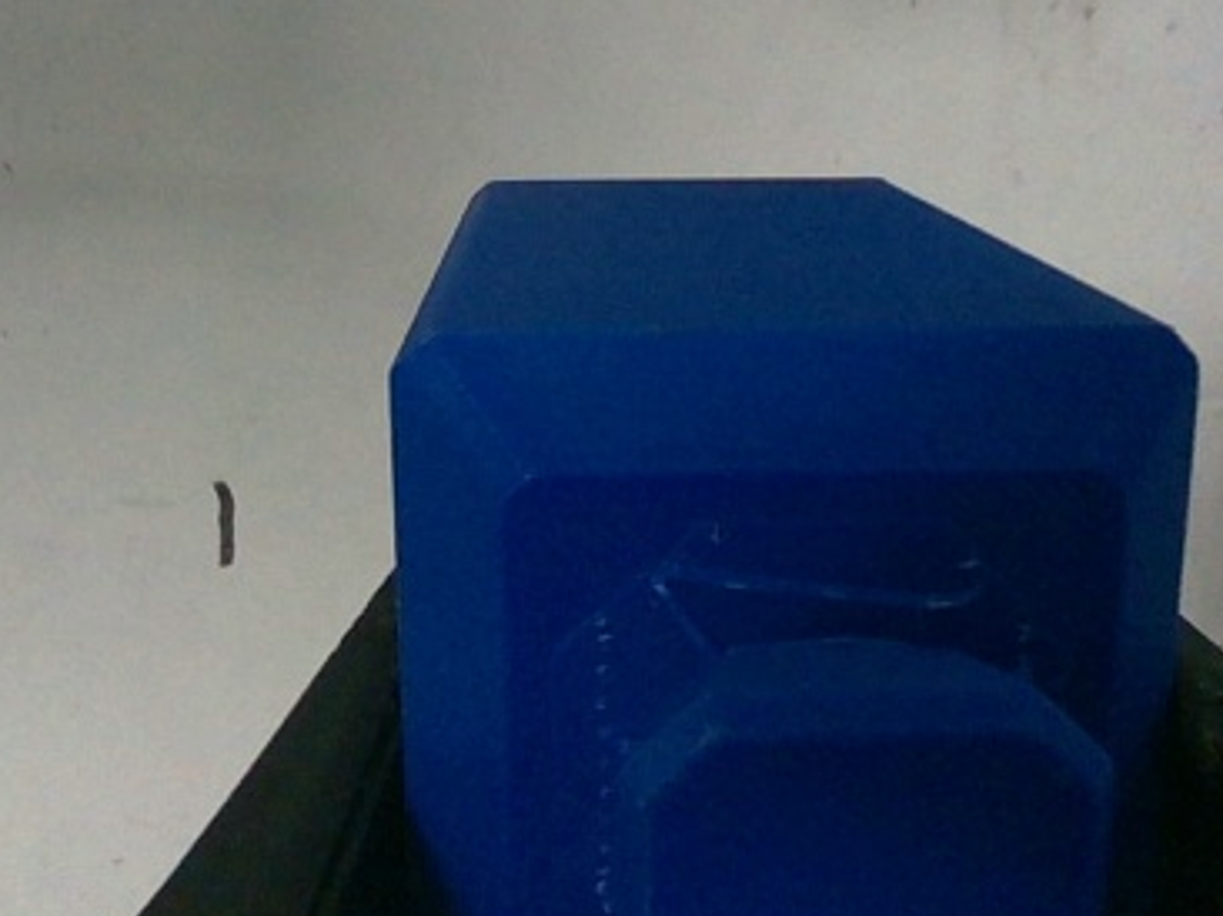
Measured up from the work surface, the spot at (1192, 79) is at 0.0 centimetres.
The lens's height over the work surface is 23.1 centimetres.
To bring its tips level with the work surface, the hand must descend 13.4 centimetres.
